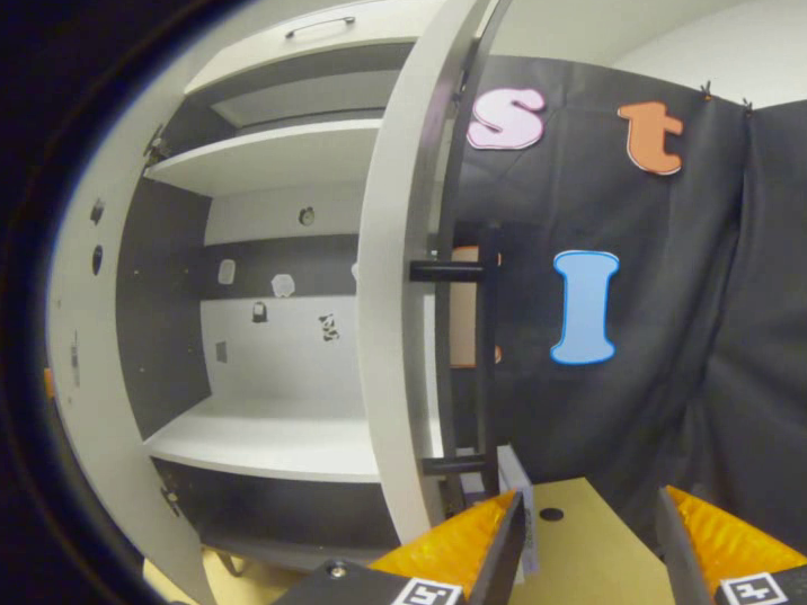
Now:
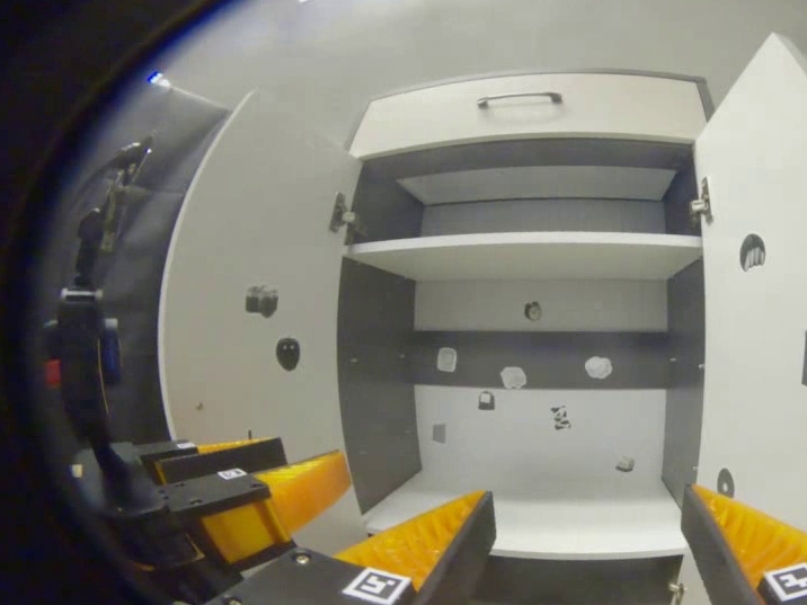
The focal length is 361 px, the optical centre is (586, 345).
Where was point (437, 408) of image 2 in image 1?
[219, 324]
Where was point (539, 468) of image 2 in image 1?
[310, 383]
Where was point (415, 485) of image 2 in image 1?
[202, 409]
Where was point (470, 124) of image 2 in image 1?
[274, 50]
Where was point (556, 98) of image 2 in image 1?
[350, 20]
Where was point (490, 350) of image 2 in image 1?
[265, 259]
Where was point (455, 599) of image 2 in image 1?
on the gripper
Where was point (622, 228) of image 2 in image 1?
hidden
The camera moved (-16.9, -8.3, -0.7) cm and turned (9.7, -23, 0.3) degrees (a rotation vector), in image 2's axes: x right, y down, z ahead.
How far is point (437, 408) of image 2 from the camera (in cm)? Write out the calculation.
In image 1: (219, 324)
Lens distortion: too large to triangulate
Estimated depth ~ 59.7 cm
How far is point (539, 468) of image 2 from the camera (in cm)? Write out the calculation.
In image 1: (310, 383)
Lens distortion: too large to triangulate
Estimated depth ~ 63.5 cm
